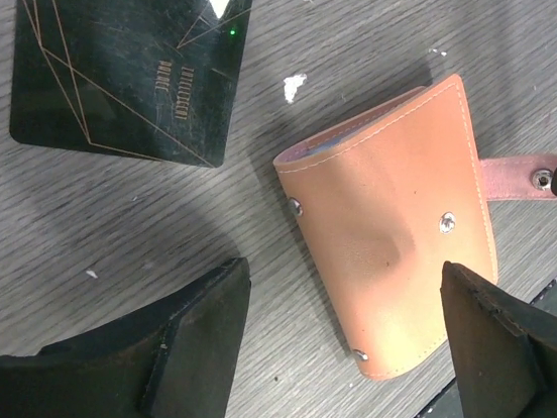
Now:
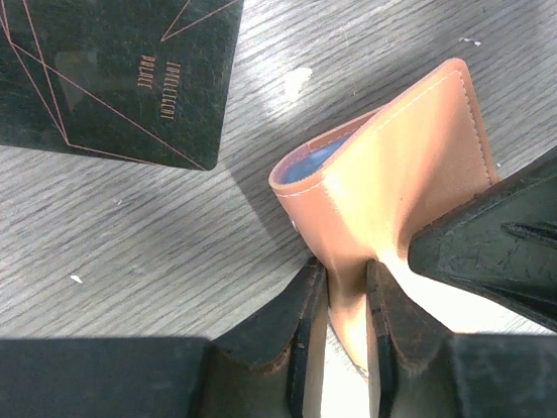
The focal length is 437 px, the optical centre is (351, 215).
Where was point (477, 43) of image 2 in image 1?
[443, 54]
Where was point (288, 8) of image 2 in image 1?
[286, 20]
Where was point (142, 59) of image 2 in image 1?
[160, 64]
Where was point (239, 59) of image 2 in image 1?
[245, 64]
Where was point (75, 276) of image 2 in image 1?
[90, 271]
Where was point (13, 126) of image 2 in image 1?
[40, 126]
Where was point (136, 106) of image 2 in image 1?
[153, 107]
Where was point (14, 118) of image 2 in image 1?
[40, 118]
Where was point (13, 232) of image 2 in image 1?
[34, 229]
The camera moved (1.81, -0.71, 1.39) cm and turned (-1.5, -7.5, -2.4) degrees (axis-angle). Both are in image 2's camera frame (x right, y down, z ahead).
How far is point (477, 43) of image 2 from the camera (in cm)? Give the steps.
Same point in image 1: (443, 54)
Lens distortion: small
With the camera's turn undone = (443, 54) rotated by (1.5, 7.5, 2.4) degrees = (513, 40)
Parallax in x = 513 - 477 = 36 px
Pixels from centre = 513 - 351 = 162 px
Depth = (focal length * move right - pixels from centre * move ahead) / parallax = (437 * 1.81 - 162 * 1.39) / 36 = (790.97 - 225.18) / 36 = 565.79 / 36 = 15.7 cm
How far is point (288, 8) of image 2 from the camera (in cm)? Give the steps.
Same point in image 1: (286, 20)
Lens distortion: small
With the camera's turn undone = (286, 20) rotated by (1.5, 7.5, 2.4) degrees = (352, 7)
Parallax in x = 352 - 288 = 64 px
Pixels from centre = 352 - 351 = 1 px
Depth = (focal length * move right - pixels from centre * move ahead) / parallax = (437 * 1.81 - 1 * 1.39) / 64 = (790.97 - 1.39) / 64 = 789.58 / 64 = 12.3 cm
